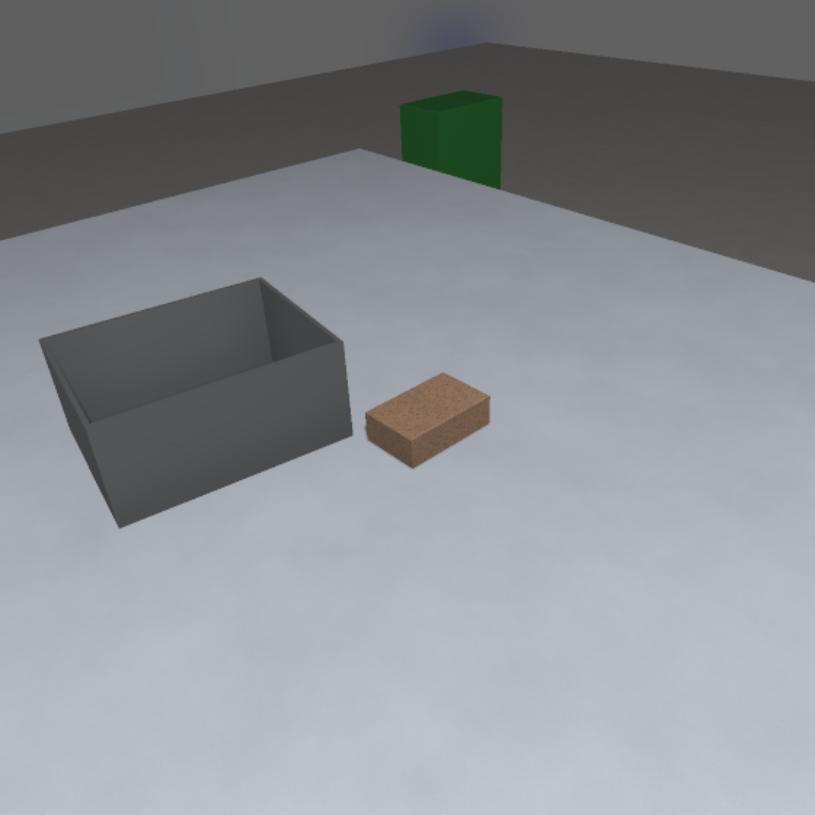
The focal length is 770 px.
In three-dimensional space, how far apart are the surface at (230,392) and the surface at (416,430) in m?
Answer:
0.106
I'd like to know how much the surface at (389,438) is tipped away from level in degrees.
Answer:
90
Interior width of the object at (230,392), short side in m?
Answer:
0.110
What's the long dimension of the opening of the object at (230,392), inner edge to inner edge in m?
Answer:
0.138
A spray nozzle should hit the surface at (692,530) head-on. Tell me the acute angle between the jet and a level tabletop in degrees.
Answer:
90
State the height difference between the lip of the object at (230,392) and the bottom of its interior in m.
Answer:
0.063
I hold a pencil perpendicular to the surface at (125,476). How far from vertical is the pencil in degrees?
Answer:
90
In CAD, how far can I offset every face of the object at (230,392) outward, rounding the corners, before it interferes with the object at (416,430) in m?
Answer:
0.011
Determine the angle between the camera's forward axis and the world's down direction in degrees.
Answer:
57
